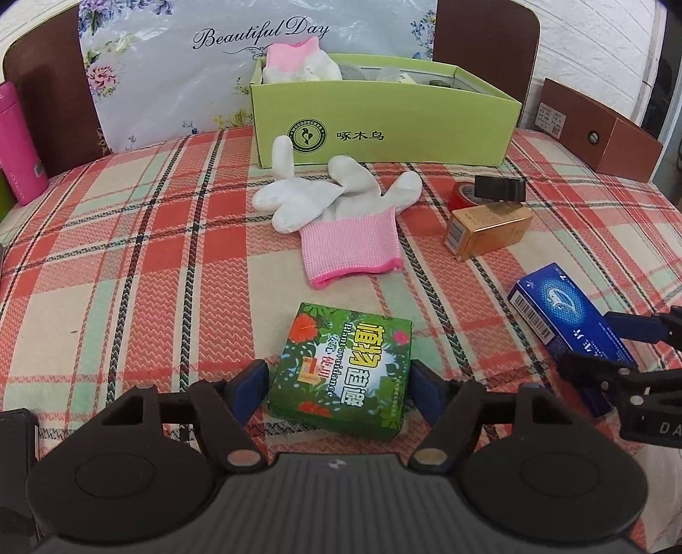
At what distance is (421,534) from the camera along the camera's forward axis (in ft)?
0.13

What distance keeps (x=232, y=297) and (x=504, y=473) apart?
178 mm

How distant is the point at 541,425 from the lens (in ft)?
0.20

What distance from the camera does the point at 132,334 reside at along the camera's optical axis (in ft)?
0.56

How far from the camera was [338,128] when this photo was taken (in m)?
0.27

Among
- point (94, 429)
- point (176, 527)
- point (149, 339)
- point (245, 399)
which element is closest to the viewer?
point (176, 527)

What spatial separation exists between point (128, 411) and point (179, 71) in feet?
1.36

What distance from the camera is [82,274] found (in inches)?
7.74

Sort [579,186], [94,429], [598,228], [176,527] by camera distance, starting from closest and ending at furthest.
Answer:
1. [176,527]
2. [94,429]
3. [598,228]
4. [579,186]

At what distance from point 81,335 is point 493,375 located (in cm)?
26.7

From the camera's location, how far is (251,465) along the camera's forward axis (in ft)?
0.19

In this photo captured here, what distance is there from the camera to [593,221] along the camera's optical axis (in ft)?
0.95

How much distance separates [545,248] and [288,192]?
0.23 meters

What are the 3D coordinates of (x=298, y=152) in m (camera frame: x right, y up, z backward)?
(-0.036, 0.129, -0.282)

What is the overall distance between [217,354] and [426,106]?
27.6cm

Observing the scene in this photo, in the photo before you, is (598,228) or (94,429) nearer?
(94,429)

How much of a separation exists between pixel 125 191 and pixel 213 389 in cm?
28.8

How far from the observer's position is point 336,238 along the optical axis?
219 mm

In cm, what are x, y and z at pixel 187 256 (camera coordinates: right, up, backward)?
(-10.9, 2.3, -21.4)

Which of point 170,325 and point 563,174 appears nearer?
point 170,325

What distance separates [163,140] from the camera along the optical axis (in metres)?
0.37

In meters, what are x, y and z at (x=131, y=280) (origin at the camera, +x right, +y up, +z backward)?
(-0.150, 0.006, -0.197)

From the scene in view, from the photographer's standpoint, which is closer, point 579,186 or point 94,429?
point 94,429
